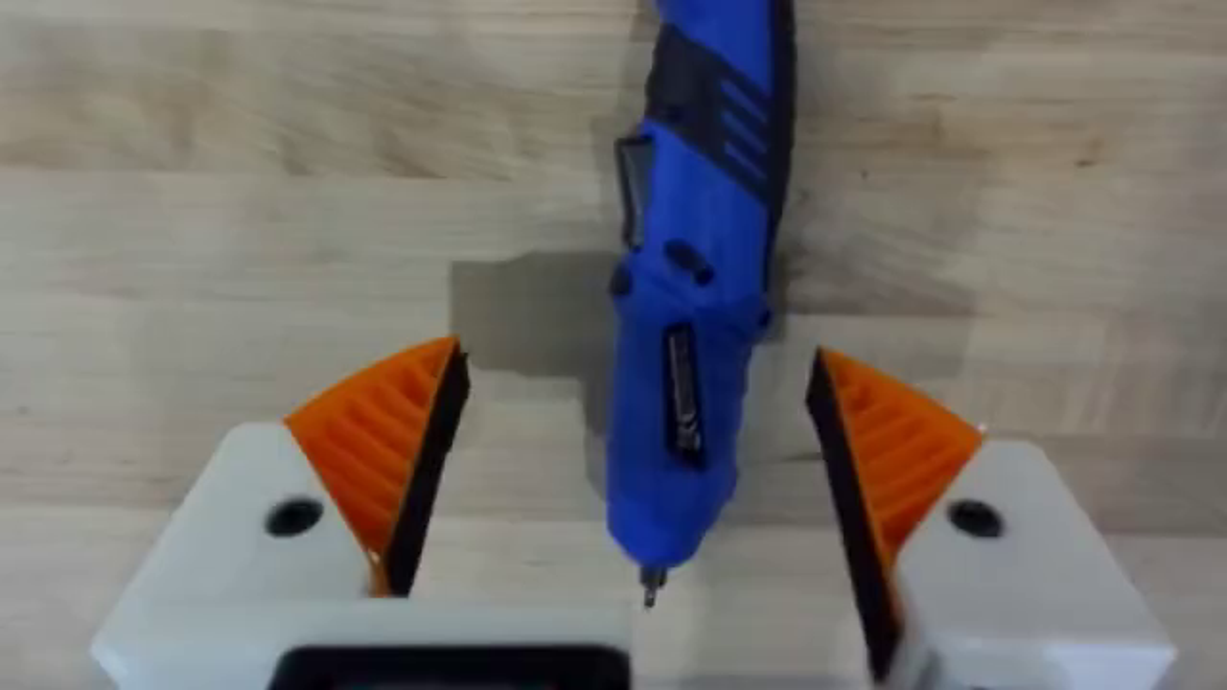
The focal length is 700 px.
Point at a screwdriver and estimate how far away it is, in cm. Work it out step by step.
Position in the image: (693, 328)
Endpoints: (613, 297), (770, 305)
Span in pixels = √((770 - 613)² + (305 - 297)²) = 157 px
Real span ≈ 5.2 cm
Depth = focal length × real span / span in pixels = 700 × 5.2 / 157 = 23.2 cm
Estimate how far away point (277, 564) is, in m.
0.135
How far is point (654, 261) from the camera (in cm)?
22.6
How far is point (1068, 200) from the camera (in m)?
0.258
